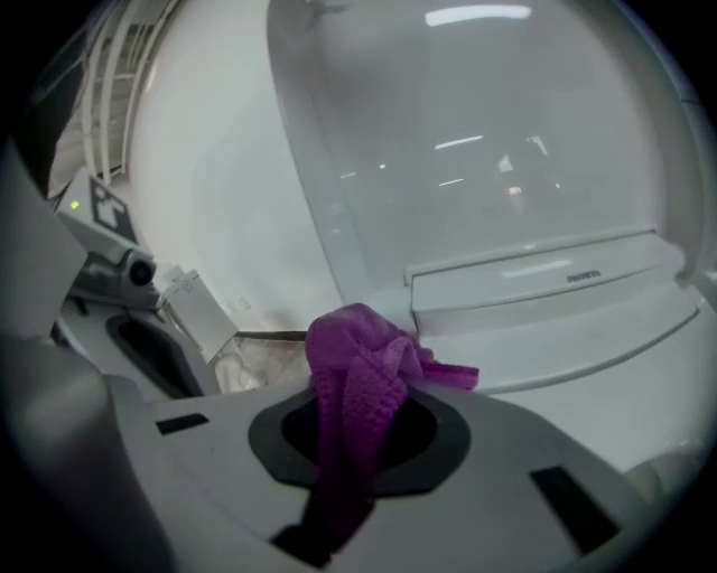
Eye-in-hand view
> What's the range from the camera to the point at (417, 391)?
8 cm.
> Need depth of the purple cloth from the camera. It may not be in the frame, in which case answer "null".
8 cm.
